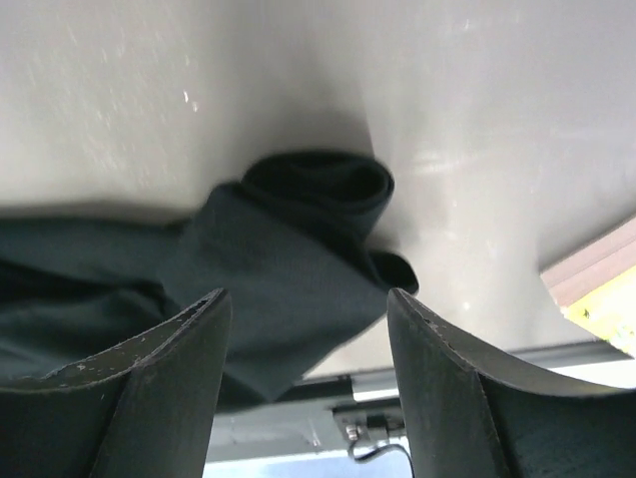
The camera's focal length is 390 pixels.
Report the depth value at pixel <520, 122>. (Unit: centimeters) About 17.1 cm from the camera.
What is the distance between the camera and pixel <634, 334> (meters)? About 0.230 m from the camera.
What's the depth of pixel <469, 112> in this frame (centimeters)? Maybe 16.8 cm.
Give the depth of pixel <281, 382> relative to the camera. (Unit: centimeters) Around 22.4 cm.
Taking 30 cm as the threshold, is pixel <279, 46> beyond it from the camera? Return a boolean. False
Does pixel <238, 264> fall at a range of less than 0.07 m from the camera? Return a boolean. False
